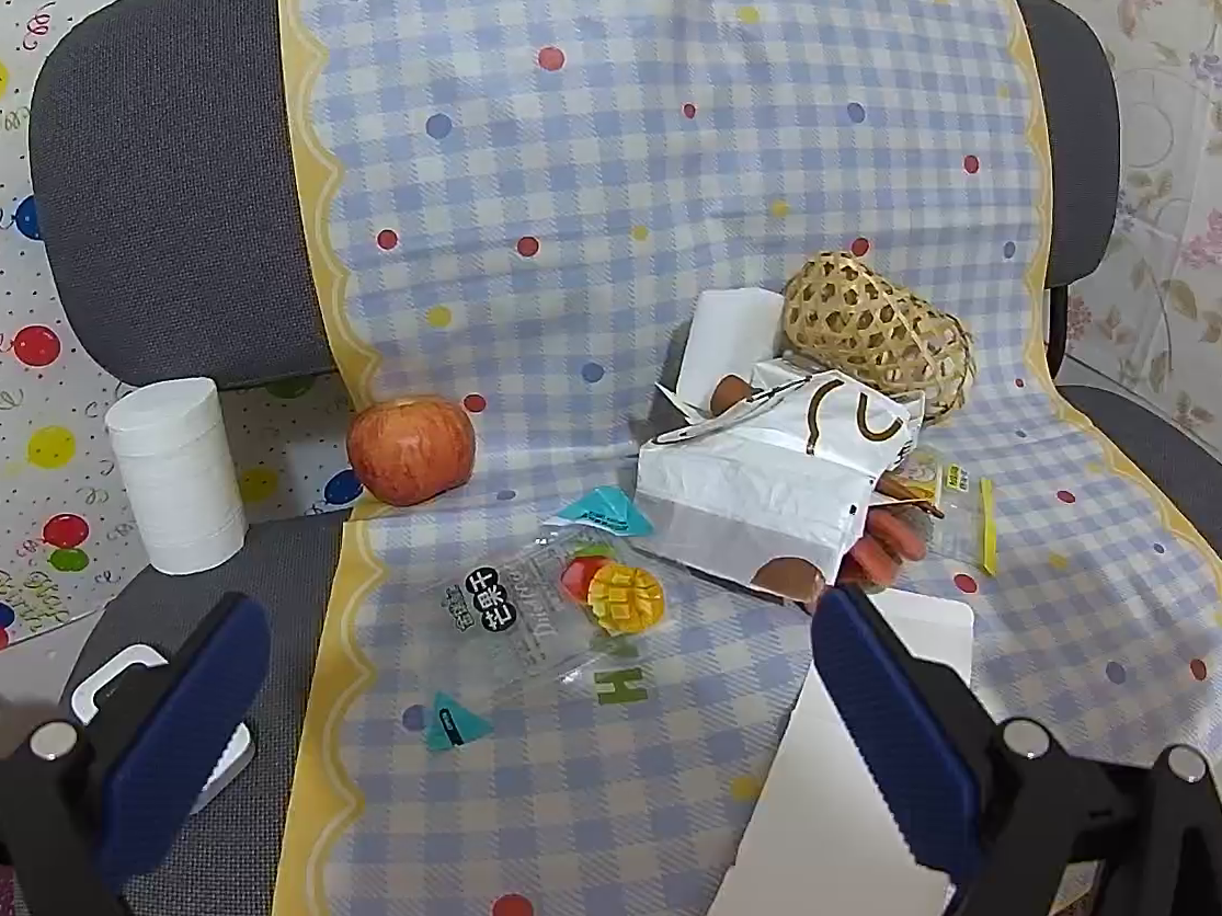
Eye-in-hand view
[request] Distance of the torn white paper bag seen at (772, 484) relative to the red apple seen at (412, 446) in mm?
[reply] It comes to 212 mm.
[request] Ranking the torn white paper bag seen at (772, 484) and the woven bamboo basket seen at (875, 330) by distance from the camera, which comes out farther?
[reply] Farther: the woven bamboo basket
[request] Hey, how wide's the red apple seen at (412, 446) in mm?
[reply] Somewhere near 81 mm.
[request] Please estimate how far the grey chair seen at (157, 187) lies from the woven bamboo basket seen at (875, 330). Answer in mm.
[reply] Approximately 450 mm.
